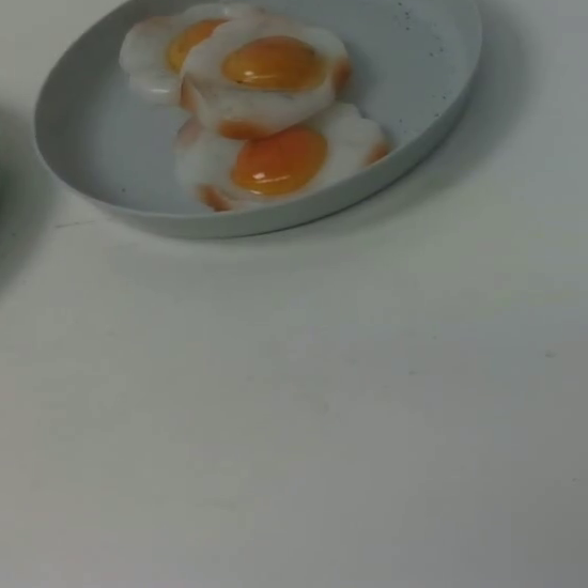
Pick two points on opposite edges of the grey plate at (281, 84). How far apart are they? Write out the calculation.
Actual size ≈ 18.6 cm
Edges: (46, 163), (480, 19)
Size in pixels = sqrt((480 - 46)^2 + (163 - 19)^2) = 457 px
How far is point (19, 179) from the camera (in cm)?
40.4
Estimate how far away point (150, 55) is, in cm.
43.4
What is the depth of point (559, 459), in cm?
26.9
